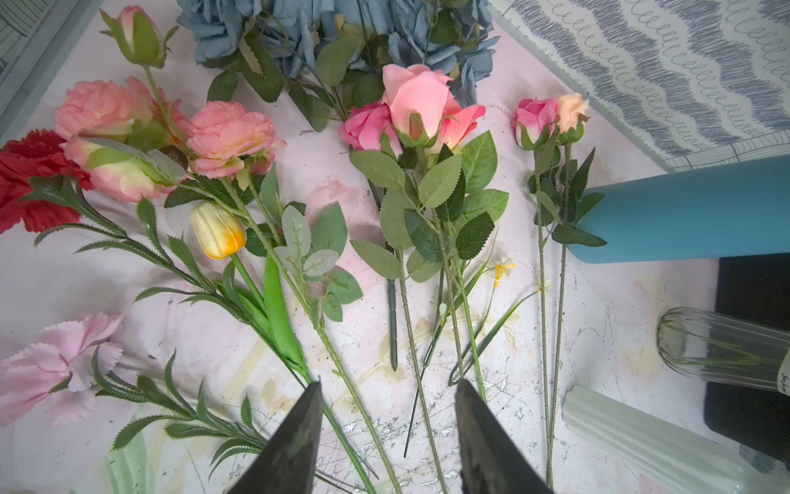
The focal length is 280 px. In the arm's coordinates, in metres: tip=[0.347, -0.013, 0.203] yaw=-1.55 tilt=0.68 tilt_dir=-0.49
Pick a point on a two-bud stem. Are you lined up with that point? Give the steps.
Two-bud stem: at (549, 115)
Where the gripper would land, going straight down: (320, 321)
Error right in the image ≈ 0.257 m
Error up in the image ≈ 0.215 m
Image right, in the arm's axes = (cos(yaw), sin(yaw)) = (cos(-1.55), sin(-1.55)) = (0.021, -1.000)
Image up, in the arm's axes = (-sin(yaw), cos(yaw)) = (1.000, 0.021)
Move = error right * image right + error up * image up = 0.257 * (0.021, -1.000) + 0.215 * (1.000, 0.021) = (0.220, -0.252) m
Goal = tip + move = (0.347, -0.013) + (0.220, -0.252) = (0.567, -0.265) m
Distance to move = sqrt(0.220^2 + (-0.252)^2) = 0.335 m
Lined up (within 0.02 m)? 0.335 >= 0.02, so no
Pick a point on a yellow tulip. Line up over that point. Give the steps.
Yellow tulip: at (217, 231)
Where the gripper would land, going straight down: (320, 321)
Error right in the image ≈ -0.081 m
Error up in the image ≈ 0.070 m
Image right, in the arm's axes = (cos(yaw), sin(yaw)) = (cos(-1.55), sin(-1.55)) = (0.021, -1.000)
Image up, in the arm's axes = (-sin(yaw), cos(yaw)) = (1.000, 0.021)
Move = error right * image right + error up * image up = -0.081 * (0.021, -1.000) + 0.070 * (1.000, 0.021) = (0.068, 0.082) m
Goal = tip + move = (0.347, -0.013) + (0.068, 0.082) = (0.415, 0.069) m
Distance to move = sqrt(0.068^2 + 0.082^2) = 0.107 m
Lined up to begin with (within 0.02 m)? 0.107 >= 0.02, so no
